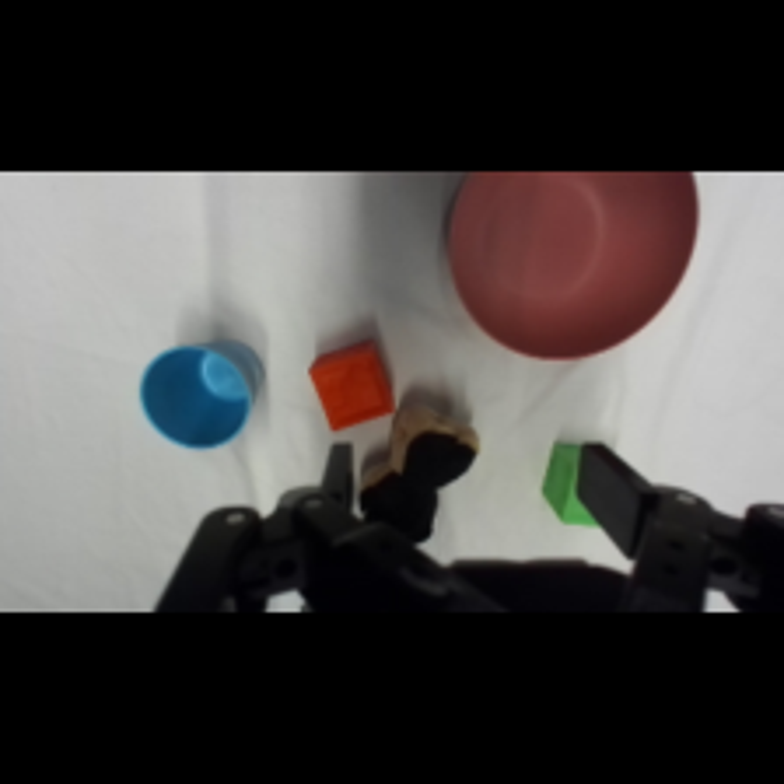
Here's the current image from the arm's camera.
For this image, determine the depth of the pink bowl. Use mm. Roughly is fine. Return JSON.
Answer: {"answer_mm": 360}
Teleop here, how wide is the blue cup so I can set the jaws (mm)? Roughly is fine. Return JSON.
Answer: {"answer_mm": 93}
